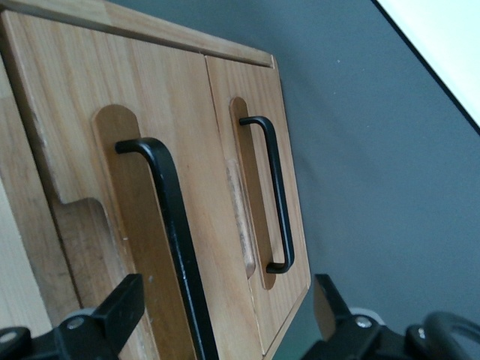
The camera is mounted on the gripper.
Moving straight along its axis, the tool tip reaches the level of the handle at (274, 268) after 15.1 cm.
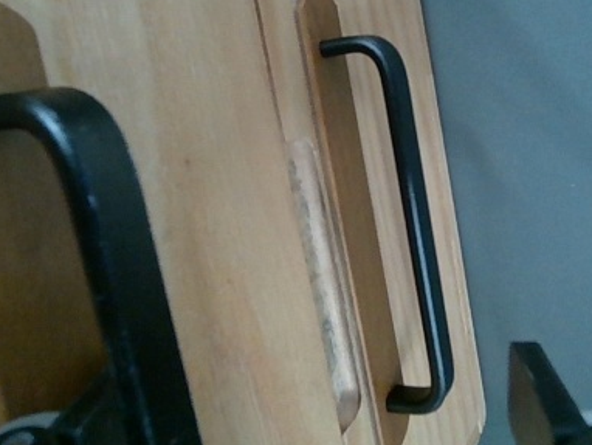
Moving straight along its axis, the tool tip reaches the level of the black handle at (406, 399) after 10.5 cm.
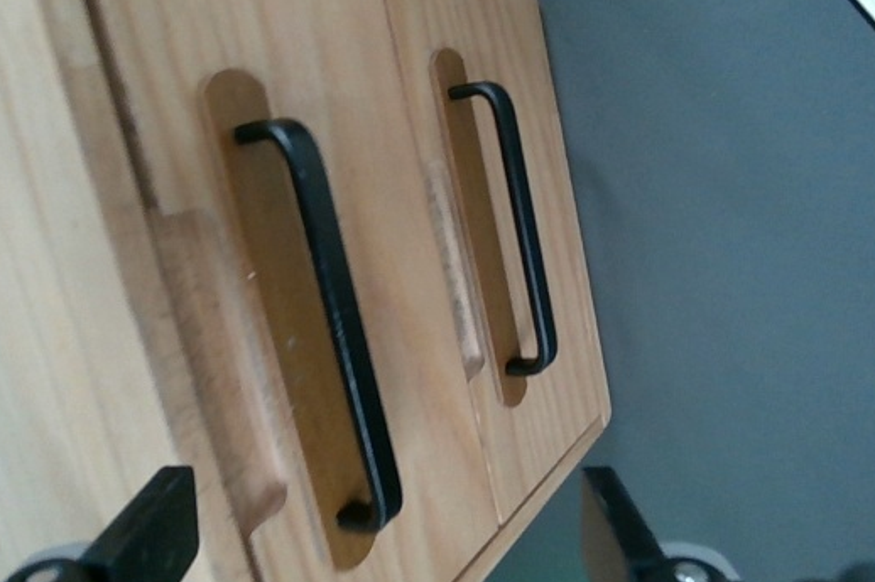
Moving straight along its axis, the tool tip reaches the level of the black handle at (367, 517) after 9.9 cm.
